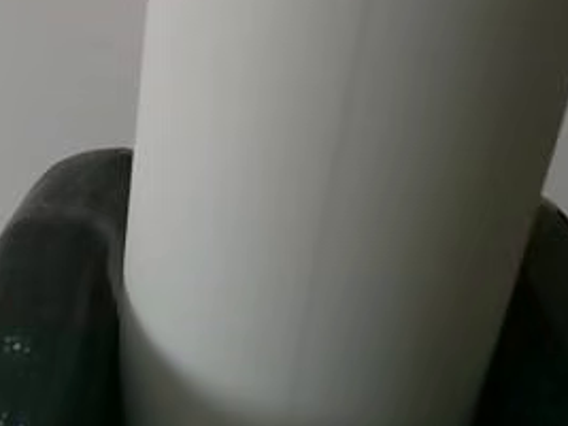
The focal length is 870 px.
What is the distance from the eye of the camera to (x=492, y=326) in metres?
0.067

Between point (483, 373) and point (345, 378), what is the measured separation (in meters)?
0.012

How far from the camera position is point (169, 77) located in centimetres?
6.0

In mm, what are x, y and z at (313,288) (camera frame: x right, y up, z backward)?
(2, -5, -60)

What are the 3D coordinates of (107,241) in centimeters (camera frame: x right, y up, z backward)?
(-1.4, -0.2, -6.8)

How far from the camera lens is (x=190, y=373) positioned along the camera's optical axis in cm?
6.4

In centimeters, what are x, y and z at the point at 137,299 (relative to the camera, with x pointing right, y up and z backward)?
(-1.1, -0.6, -6.4)

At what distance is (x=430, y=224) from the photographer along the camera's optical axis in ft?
0.196

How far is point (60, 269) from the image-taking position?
0.210ft

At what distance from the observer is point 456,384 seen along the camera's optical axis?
67 millimetres

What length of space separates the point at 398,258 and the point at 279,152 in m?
0.011

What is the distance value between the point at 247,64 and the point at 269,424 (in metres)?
0.026

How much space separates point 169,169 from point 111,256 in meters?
0.011

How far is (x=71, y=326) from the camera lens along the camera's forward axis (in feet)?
0.198

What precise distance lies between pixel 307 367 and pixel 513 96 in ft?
0.076

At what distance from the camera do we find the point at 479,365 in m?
0.068

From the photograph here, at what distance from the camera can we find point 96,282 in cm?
6.5
